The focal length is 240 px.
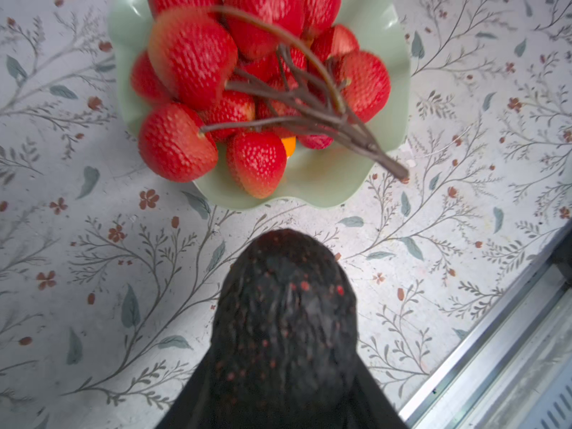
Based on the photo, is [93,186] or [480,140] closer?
[93,186]

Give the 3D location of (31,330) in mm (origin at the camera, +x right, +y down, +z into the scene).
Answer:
(-192, 82, 174)

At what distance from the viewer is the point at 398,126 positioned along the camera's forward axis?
196 mm

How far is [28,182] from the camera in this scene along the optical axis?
188 mm

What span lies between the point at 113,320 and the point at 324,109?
211 millimetres

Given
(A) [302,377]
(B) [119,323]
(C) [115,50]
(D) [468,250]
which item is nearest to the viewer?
(A) [302,377]

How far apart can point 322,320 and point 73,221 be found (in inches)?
8.75

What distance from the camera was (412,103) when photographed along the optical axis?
0.270 m

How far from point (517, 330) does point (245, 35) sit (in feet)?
1.143

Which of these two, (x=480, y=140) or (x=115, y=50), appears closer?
(x=115, y=50)

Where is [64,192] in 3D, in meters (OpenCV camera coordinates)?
(-0.183, -0.017, 0.192)

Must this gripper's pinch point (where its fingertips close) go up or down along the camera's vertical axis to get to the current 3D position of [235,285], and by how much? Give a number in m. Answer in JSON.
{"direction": "up", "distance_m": 0.030}

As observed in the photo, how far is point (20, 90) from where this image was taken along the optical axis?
0.643 feet

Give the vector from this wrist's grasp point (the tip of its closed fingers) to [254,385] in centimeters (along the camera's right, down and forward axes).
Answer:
(-0.5, -0.7, -2.8)

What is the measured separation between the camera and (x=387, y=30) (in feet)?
0.678

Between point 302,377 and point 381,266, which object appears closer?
point 302,377

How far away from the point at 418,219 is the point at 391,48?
150 millimetres

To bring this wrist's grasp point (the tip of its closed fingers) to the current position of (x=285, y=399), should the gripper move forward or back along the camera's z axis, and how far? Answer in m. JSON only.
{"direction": "back", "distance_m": 0.029}

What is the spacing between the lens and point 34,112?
0.643ft

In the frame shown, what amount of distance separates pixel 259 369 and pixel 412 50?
13.35 inches

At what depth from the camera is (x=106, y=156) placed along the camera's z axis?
202mm

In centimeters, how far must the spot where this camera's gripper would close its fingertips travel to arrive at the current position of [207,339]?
12.8

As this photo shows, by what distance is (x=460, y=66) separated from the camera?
0.950 feet

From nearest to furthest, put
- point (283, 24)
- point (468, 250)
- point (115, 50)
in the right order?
1. point (283, 24)
2. point (115, 50)
3. point (468, 250)

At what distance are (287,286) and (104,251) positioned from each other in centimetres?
19.3

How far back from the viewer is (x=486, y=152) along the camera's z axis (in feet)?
0.913

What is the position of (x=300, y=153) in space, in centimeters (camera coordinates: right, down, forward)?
(1.3, -5.3, 22.5)
